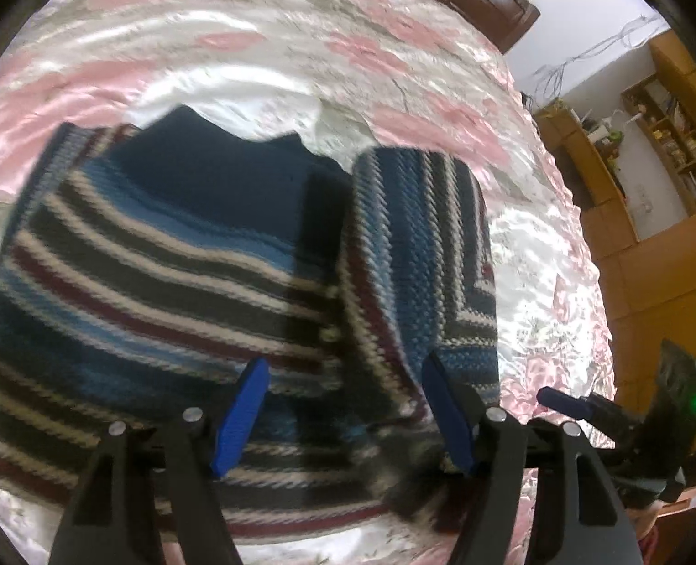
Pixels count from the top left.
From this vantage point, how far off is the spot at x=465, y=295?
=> 16.9 cm
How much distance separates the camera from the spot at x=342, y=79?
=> 29.2 cm
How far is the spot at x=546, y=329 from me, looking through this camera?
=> 33.1 cm
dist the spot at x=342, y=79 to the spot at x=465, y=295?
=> 30.8 cm
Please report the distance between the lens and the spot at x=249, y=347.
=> 14.2 cm
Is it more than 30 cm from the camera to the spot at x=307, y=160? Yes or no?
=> no
